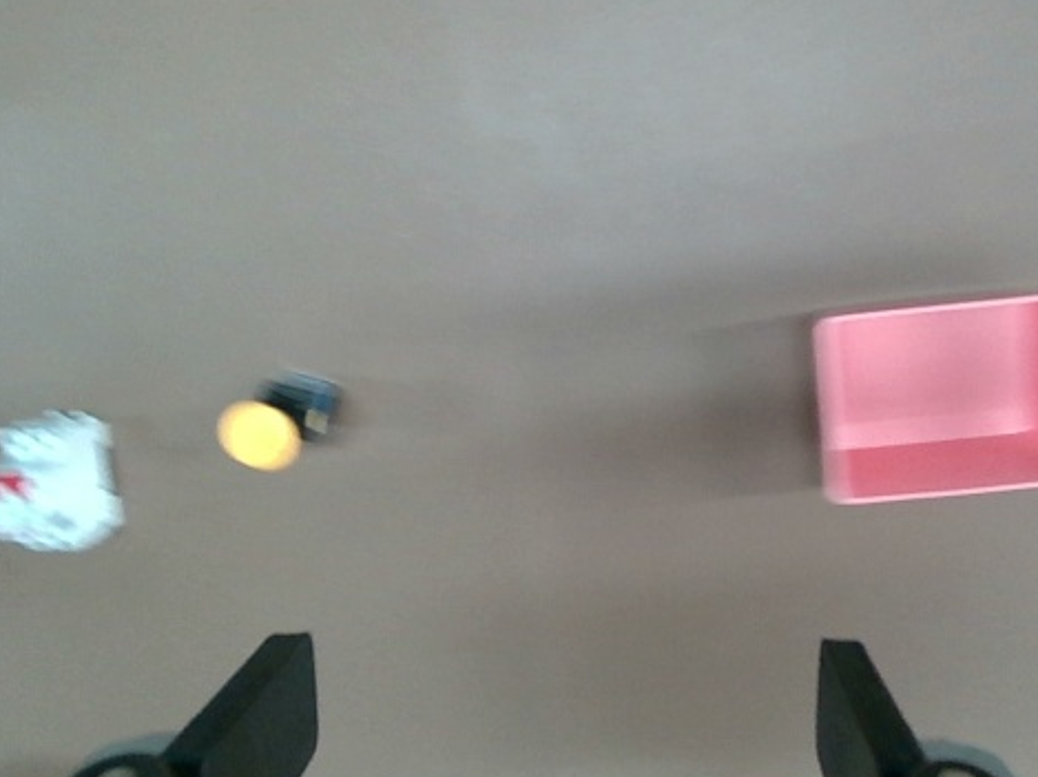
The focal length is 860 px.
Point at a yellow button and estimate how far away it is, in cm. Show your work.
Pixel: (260, 434)
Edge pixels: (221, 417), (298, 455)
Size in the image = √((298 − 221)² + (455 − 417)²) = 86 px
Real size ≈ 5.0 cm
Depth = focal length × real size / size in the image = 860 × 5.0 / 86 = 50.0 cm
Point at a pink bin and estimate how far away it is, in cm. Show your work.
Pixel: (972, 395)
Edge pixels: (954, 304), (971, 491)
Size in the image = √((971 − 954)² + (491 − 304)²) = 188 px
Real size ≈ 11.7 cm
Depth = focal length × real size / size in the image = 860 × 11.7 / 188 = 53.5 cm
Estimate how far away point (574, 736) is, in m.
0.60
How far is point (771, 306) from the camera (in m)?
0.54
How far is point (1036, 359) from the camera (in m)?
0.52
